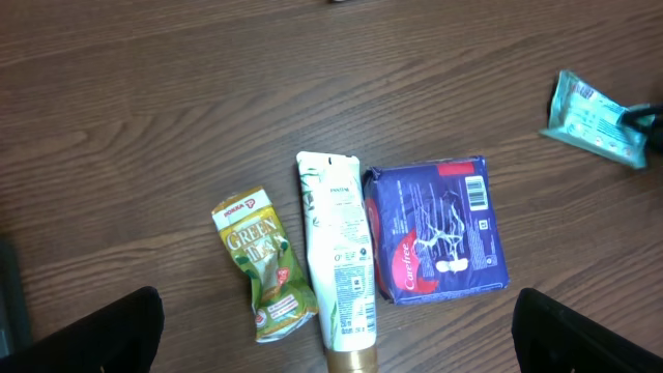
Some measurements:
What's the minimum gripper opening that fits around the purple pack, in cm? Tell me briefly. About 11.8 centimetres across.
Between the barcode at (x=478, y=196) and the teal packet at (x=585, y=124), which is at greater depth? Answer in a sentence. The teal packet is deeper.
